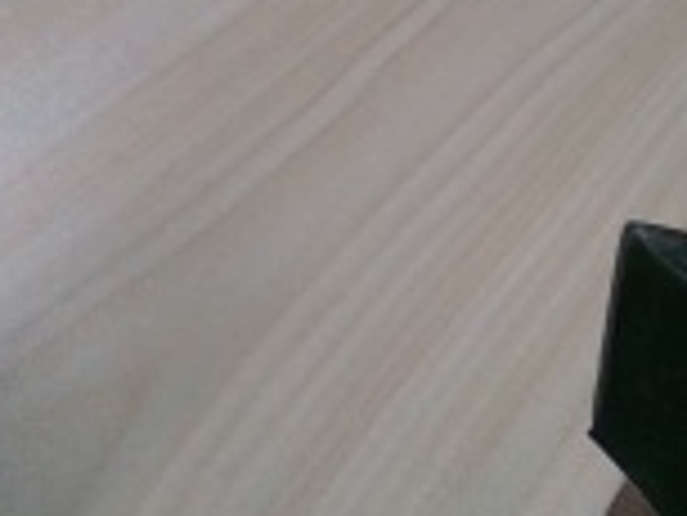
- distance from camera to the point at <172, 208> (cm)? Answer in JSON.
- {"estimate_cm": 16.3}
- distance camera the point at <159, 136>
In cm, please. Answer in JSON.
- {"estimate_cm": 16.7}
- How do the point at <518, 208> and the point at <33, 118> compare, which is closer to the camera? Answer in JSON.
- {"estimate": "point at <33, 118>"}
